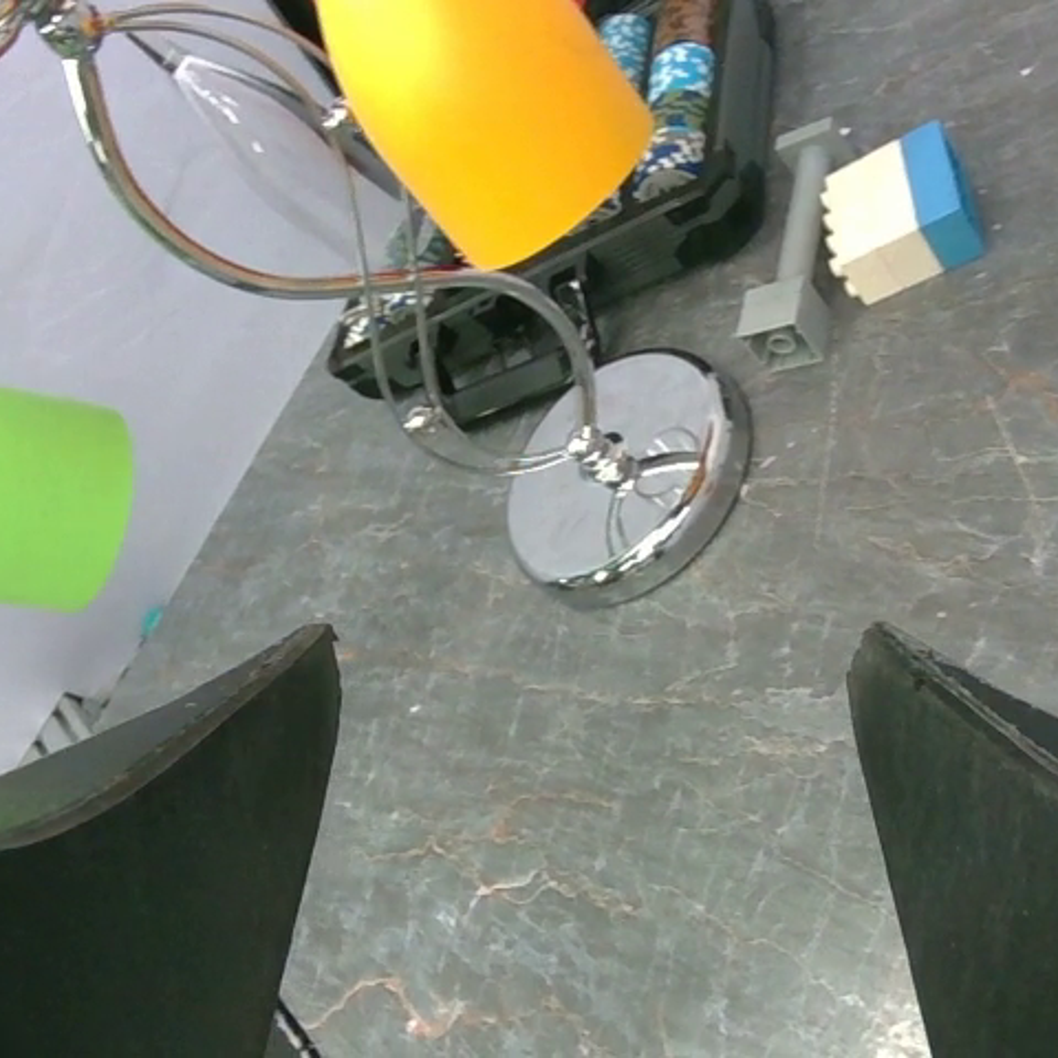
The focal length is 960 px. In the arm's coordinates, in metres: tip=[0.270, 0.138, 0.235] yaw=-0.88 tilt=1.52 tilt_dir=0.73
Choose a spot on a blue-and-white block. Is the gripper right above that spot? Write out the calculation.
Blue-and-white block: pixel (898, 197)
Spot straight below the gripper: (1026, 924)
Error right in the image ~ 0.031 m (as if seen from straight overhead; perspective puts the point's pixel left of the landing spot)
Error up in the image ~ 0.303 m
Image right, in the arm's axes = (cos(yaw), sin(yaw)) = (cos(-0.88), sin(-0.88)) = (0.637, -0.771)
Image up, in the arm's axes = (-sin(yaw), cos(yaw)) = (0.771, 0.637)
Move = error right * image right + error up * image up = 0.031 * (0.637, -0.771) + 0.303 * (0.771, 0.637) = (0.253, 0.169) m
Target = tip + move = (0.270, 0.138) + (0.253, 0.169) = (0.523, 0.307) m
Distance to move = sqrt(0.253**2 + 0.169**2) = 0.304 m
Lined up (within 0.02 m)? 0.304 >= 0.02, so no
